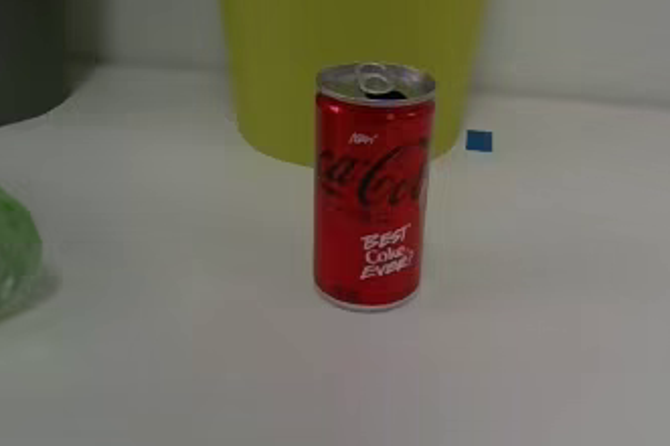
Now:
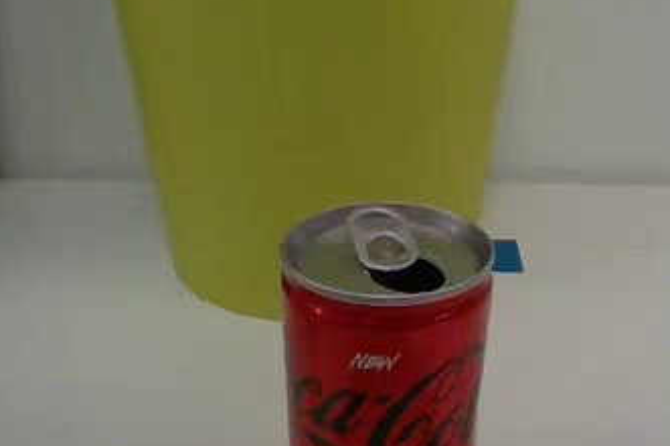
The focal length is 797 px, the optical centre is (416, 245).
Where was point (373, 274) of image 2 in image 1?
[367, 95]
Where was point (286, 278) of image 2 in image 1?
[318, 93]
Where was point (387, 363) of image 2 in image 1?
[370, 140]
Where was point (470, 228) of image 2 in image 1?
[425, 78]
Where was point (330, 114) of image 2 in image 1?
[356, 18]
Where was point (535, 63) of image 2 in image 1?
[522, 0]
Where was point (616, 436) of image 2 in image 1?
[530, 246]
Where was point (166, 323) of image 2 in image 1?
[233, 162]
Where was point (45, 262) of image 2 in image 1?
[146, 121]
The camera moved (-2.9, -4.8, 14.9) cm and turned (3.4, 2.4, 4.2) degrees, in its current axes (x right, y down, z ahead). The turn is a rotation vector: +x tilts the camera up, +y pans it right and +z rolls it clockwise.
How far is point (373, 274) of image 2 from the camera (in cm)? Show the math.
Match in image 1: (367, 95)
Lens distortion: small
With the camera's turn undone = (367, 95) rotated by (-3.4, -2.4, -4.2) degrees = (325, 148)
Disparity in y = 148 - 274 = -126 px
Pixels from centre = 148 - 245 = -97 px
Depth = (focal length * move down - pixels from centre * move ahead) / disparity = (797 * (-4.8) - (-97) * 14.9) / (-126) = (-3825.6 - (-1445.3)) / (-126) = -2380.3 / (-126) = 18.9 cm
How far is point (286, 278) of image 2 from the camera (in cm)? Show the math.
Match in image 1: (318, 93)
Lens distortion: small
With the camera's turn undone = (318, 93) rotated by (-3.4, -2.4, -4.2) degrees = (276, 149)
Disparity in y = 149 - 278 = -129 px
Pixels from centre = 149 - 245 = -96 px
Depth = (focal length * move down - pixels from centre * move ahead) / disparity = (797 * (-4.8) - (-96) * 14.9) / (-129) = (-3825.6 - (-1430.4)) / (-129) = -2395.2 / (-129) = 18.6 cm
